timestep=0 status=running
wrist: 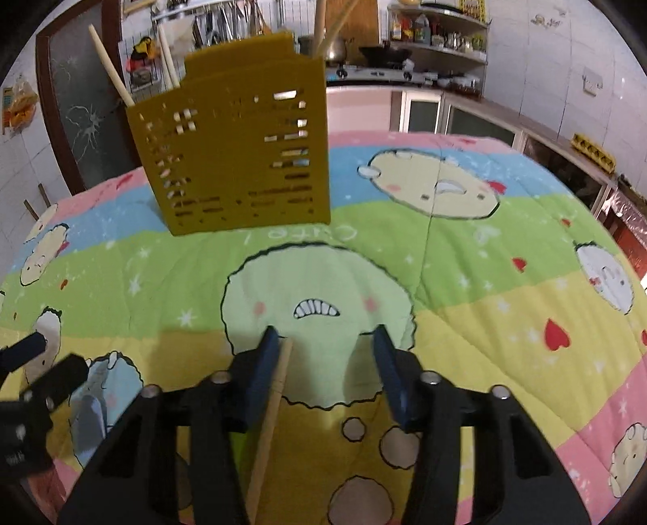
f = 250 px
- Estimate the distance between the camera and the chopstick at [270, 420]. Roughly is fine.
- about 4 inches
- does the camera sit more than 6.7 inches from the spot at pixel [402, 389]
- no
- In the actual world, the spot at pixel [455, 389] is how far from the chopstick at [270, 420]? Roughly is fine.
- about 3 inches
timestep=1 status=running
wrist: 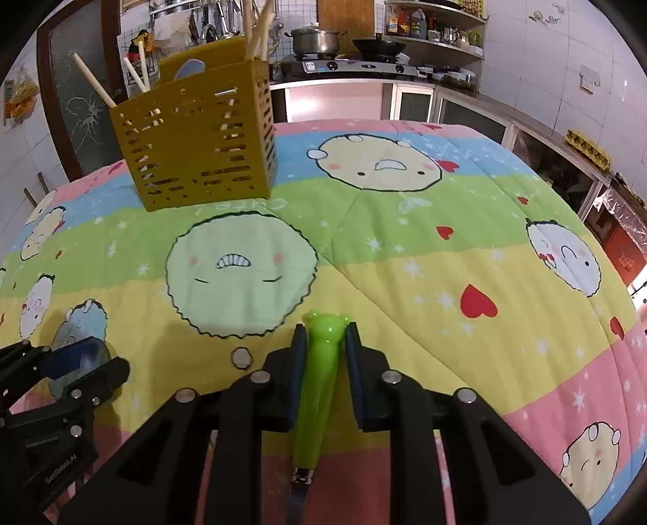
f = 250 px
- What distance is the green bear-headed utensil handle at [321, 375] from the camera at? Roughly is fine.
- about 4 inches
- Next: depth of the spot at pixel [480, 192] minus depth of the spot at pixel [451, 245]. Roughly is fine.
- about 2 inches
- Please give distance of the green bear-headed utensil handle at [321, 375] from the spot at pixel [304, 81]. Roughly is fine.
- about 44 inches
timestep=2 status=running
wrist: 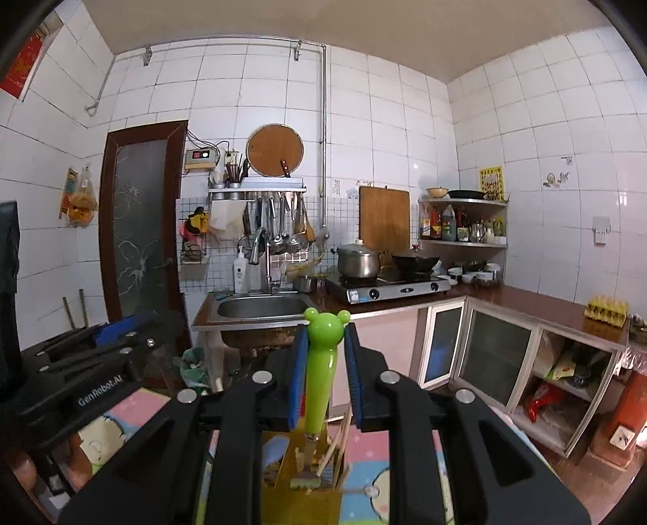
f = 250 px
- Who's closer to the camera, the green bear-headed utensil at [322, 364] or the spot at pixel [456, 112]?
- the green bear-headed utensil at [322, 364]
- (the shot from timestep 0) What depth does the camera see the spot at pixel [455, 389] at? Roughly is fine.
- about 3 inches
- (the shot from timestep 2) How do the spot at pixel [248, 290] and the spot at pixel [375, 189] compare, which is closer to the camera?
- the spot at pixel [248, 290]
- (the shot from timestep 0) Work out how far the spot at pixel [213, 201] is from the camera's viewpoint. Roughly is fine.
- about 7 inches
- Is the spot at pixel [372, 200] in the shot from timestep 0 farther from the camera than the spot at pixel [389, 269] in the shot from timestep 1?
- yes
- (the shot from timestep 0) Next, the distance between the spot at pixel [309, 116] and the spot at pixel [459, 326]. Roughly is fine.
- about 6 inches
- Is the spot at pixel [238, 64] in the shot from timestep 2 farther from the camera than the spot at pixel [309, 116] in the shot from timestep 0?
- yes
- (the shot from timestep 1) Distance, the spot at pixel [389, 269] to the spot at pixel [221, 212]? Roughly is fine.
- about 6 inches
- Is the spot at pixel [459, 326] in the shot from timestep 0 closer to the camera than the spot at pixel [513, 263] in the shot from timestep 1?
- yes
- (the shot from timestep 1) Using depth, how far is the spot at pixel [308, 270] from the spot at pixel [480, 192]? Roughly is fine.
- about 8 inches
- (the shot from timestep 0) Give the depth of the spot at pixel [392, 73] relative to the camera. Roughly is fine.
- about 39 inches
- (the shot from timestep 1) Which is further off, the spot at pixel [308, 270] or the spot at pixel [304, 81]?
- the spot at pixel [304, 81]
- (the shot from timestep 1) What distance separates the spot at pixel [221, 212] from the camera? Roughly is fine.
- about 8 inches
